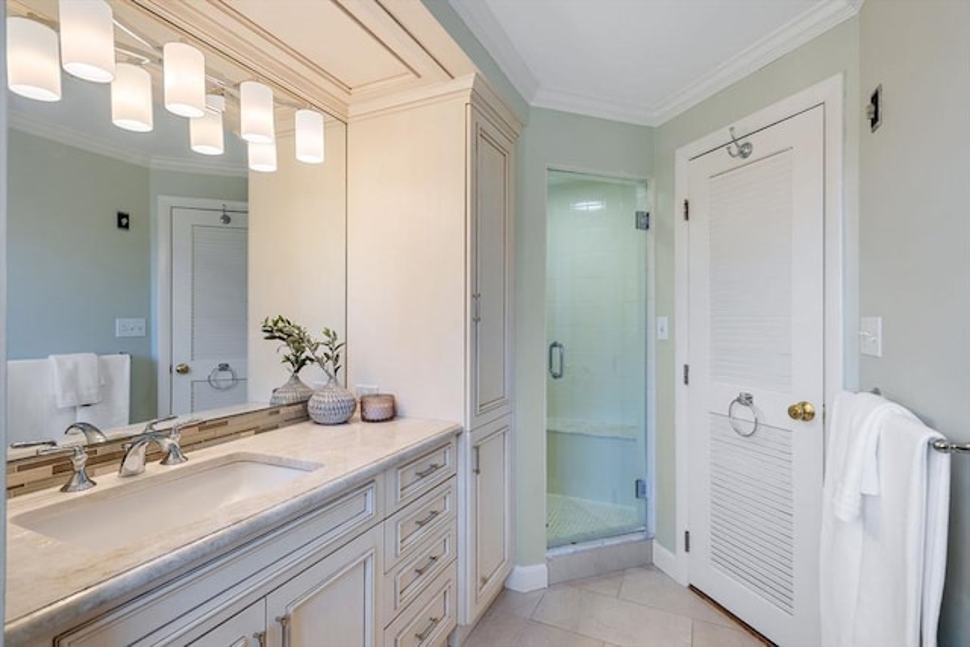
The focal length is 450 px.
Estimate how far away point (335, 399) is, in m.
1.704
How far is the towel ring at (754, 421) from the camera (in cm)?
195.8
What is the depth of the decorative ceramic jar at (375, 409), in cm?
175.6
